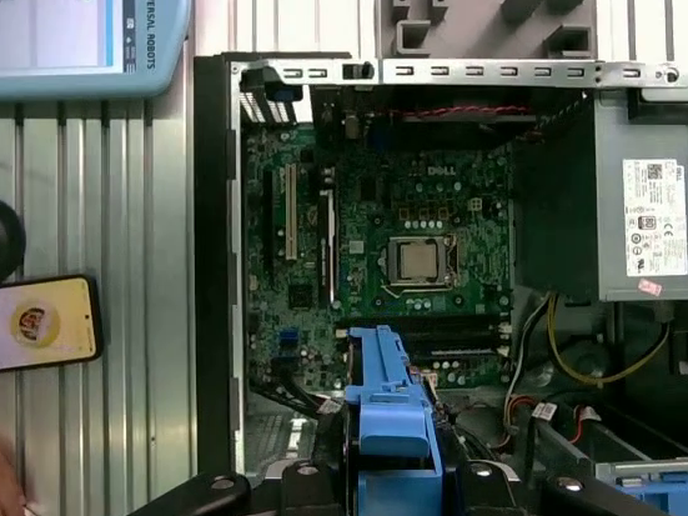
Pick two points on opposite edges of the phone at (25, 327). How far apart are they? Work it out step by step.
Real size ≈ 7.7 cm
Opposite edges: (20, 282), (31, 367)
Apparent size = √((31 - 20)² + (367 - 282)²) = 86 px
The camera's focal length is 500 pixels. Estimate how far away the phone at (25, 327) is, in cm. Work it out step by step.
Depth = focal length · real size / apparent size = 500 · 7.7 / 86 = 44.8 cm
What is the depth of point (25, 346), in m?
0.443
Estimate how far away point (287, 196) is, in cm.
43.8
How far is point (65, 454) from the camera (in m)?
0.456
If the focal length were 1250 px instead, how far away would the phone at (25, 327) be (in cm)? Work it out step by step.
Depth = focal length · real size / apparent size = 1250 · 7.7 / 86 = 111.9 cm
